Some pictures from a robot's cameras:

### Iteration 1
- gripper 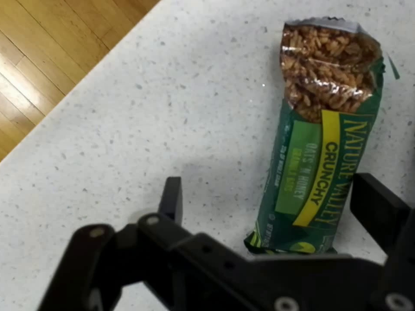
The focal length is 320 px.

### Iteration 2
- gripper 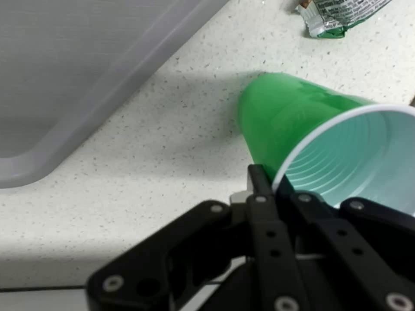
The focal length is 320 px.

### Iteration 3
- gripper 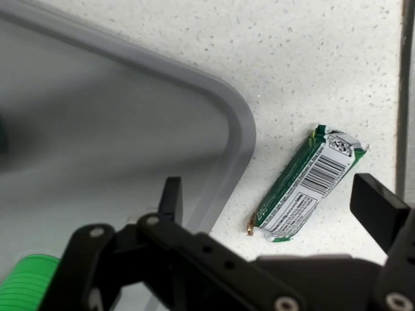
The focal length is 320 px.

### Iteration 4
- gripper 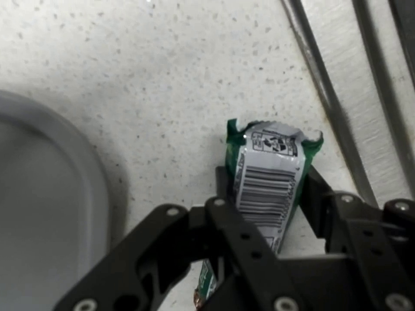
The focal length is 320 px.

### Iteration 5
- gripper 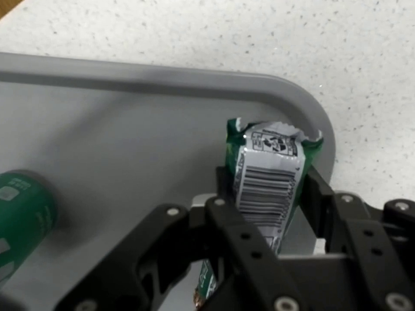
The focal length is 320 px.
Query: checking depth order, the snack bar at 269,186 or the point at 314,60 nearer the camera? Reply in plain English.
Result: Between the point at 314,60 and the snack bar at 269,186, the nearer to the camera turns out to be the snack bar at 269,186.
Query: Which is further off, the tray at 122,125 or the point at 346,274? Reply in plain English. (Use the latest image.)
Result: Between the tray at 122,125 and the point at 346,274, the more distant from the lens is the tray at 122,125.
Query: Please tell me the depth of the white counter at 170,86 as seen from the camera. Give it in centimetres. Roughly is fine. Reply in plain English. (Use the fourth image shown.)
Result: The scene depth at the white counter at 170,86 is 16 centimeters.
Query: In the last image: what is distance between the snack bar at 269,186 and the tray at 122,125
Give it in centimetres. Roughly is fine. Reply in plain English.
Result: Straight-line distance, the snack bar at 269,186 to the tray at 122,125: 12 centimeters.
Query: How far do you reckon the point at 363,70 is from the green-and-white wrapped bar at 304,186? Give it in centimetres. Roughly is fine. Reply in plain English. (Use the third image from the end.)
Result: The distance of the point at 363,70 from the green-and-white wrapped bar at 304,186 is about 10 centimeters.
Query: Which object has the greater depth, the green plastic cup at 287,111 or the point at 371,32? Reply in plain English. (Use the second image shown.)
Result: Comparing how far the green plastic cup at 287,111 and the point at 371,32 are from the camera, the farther is the point at 371,32.
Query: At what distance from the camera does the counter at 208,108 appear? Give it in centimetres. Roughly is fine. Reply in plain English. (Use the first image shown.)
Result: The distance between the lens and the counter at 208,108 is 17 centimeters.
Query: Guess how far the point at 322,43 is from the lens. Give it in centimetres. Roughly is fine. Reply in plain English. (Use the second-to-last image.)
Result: The photo places the point at 322,43 at a depth of 16 centimeters.
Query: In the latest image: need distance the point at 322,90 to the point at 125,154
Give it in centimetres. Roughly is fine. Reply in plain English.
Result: Taking depth into account, the point at 322,90 and the point at 125,154 are 14 centimeters apart.
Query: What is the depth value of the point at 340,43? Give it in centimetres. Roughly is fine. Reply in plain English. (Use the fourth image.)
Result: Seen from the camera, the point at 340,43 lies at a depth of 16 centimeters.
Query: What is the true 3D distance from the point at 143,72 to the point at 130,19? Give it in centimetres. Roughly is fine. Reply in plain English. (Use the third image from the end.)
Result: In the real scene, the point at 143,72 and the point at 130,19 are separated by 4 centimeters, point to point.
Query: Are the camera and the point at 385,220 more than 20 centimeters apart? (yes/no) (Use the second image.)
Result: No.
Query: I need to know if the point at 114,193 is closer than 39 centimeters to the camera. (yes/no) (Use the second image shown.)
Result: Yes.
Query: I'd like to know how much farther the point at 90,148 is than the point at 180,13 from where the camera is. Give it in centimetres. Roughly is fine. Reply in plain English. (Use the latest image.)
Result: The difference in camera distance, the point at 90,148 minus the point at 180,13, is 3 centimeters.
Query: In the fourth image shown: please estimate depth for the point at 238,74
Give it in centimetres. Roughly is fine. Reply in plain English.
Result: The range from the camera to the point at 238,74 is 16 centimeters.
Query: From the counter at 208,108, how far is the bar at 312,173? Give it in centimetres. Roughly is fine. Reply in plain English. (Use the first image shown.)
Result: In the real scene, the counter at 208,108 and the bar at 312,173 are separated by 6 centimeters, point to point.
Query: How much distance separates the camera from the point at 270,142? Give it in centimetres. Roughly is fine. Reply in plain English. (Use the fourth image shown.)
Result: The point at 270,142 is at a depth of 15 centimeters.
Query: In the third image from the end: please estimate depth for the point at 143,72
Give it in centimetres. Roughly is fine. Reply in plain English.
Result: Along the camera's viewing axis, the point at 143,72 is 23 centimeters out.
